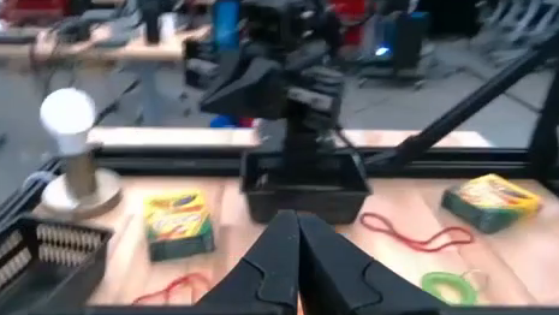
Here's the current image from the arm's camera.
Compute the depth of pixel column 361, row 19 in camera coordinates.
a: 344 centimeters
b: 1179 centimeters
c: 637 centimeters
a
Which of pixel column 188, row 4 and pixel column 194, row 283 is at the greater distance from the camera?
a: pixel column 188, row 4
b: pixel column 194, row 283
a
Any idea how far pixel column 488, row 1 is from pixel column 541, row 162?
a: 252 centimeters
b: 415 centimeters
b
